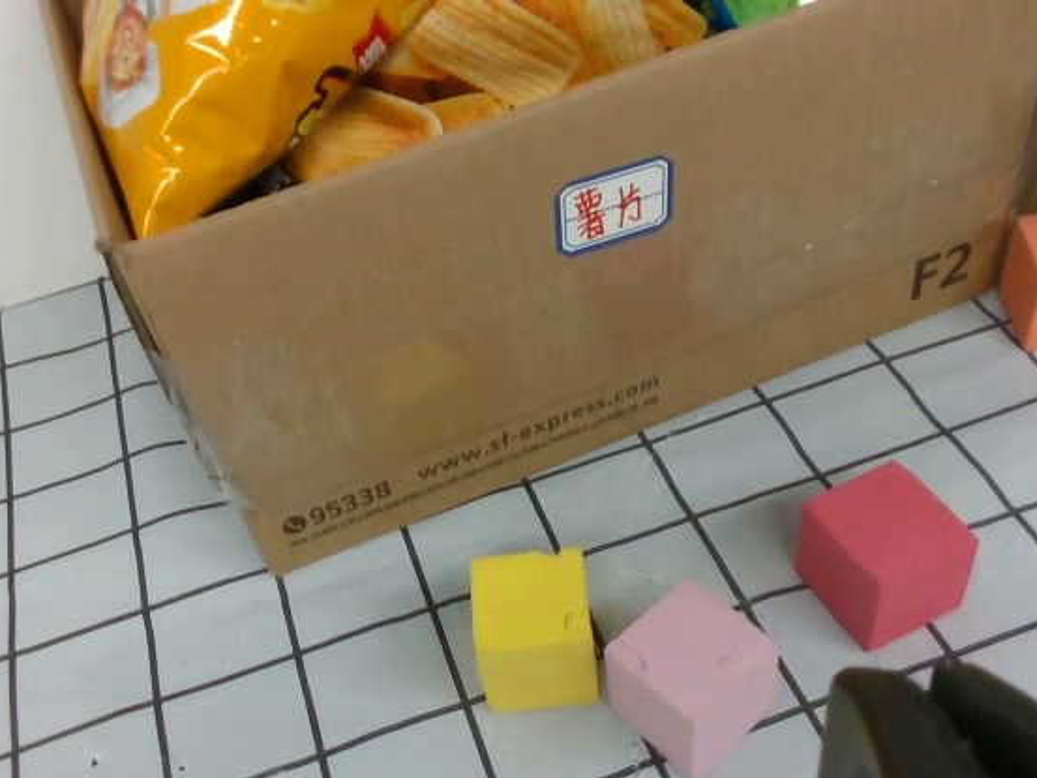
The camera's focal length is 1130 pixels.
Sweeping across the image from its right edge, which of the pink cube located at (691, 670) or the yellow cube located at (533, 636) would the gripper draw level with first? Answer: the pink cube
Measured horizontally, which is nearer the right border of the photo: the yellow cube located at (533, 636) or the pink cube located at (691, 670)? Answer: the pink cube
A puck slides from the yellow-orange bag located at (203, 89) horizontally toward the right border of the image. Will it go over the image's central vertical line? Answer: yes
